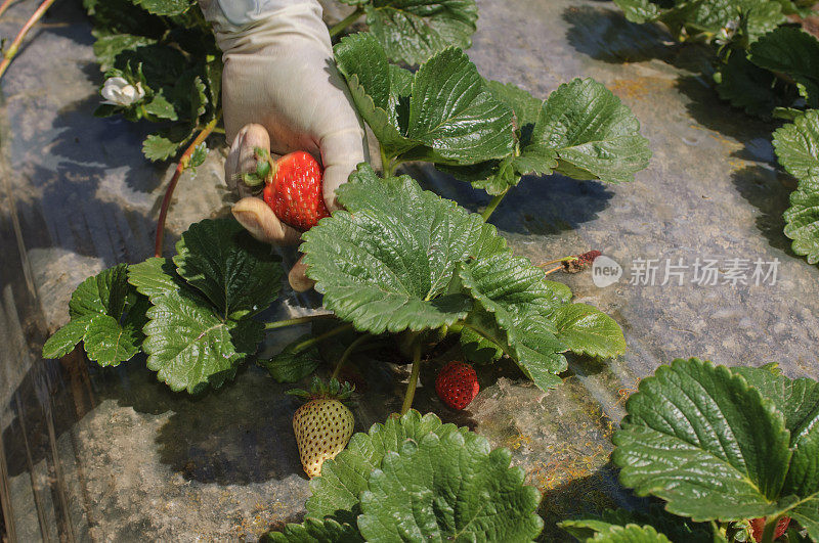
Sanity check: how long is the strawberry plant located at (358, 283) really, in centimeters? Answer: That's around 32.6cm.
how long is the thing, the strawberry calyx located at (326, 391)
Report lengths in centimeters. Answer: close to 4.1cm
Please give distance of the green strawberry leaf located at (393, 254) from the strawberry plant located at (358, 283). Report lengths in centimeters. Answer: Approximately 3.3cm.
7cm of clearance, enough for the green strawberry leaf located at (393, 254)? Answer yes or no. Answer: No.
From where this photo was taken, how far away is the plant stem located at (176, 180), in centimeters? Answer: I'd estimate 76.7cm.
camera to the strawberry calyx located at (326, 391) distance pls
Report lengths in centimeters. Answer: About 64.1cm from the camera.
Let me know the depth of the strawberry plant located at (358, 283). Report lengths in centimeters. Answer: I'd estimate 59.6cm.
